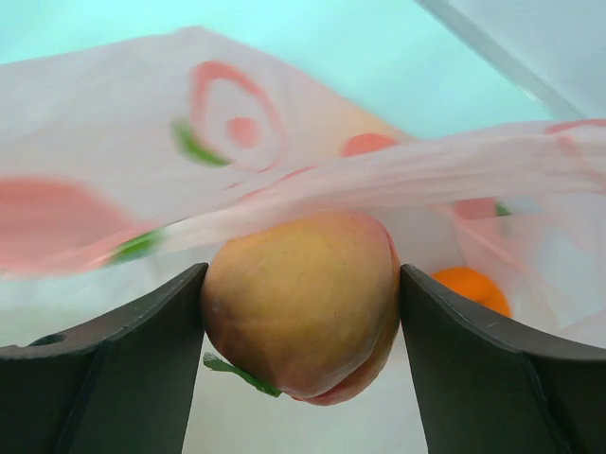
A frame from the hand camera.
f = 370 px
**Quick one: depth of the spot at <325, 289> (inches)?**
4.2 inches.

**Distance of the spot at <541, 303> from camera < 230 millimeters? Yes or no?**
No.

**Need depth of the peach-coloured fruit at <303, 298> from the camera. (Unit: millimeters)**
105 millimeters.

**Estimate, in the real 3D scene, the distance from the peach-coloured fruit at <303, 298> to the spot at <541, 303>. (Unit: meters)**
0.285 meters.

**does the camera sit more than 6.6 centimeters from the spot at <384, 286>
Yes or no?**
Yes.

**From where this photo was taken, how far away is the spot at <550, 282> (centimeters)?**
31.1 centimeters.

